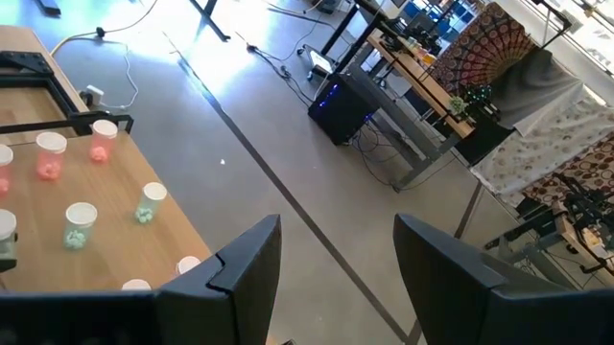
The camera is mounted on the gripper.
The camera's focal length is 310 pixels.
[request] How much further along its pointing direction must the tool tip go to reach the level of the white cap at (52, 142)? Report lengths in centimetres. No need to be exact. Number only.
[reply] 24
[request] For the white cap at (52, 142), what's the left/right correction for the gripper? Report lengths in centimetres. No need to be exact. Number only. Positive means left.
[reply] 30
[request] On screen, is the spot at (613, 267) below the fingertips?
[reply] yes
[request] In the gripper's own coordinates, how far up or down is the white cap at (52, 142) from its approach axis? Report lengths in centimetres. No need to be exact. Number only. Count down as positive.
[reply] 3
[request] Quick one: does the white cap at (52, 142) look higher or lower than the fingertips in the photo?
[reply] higher
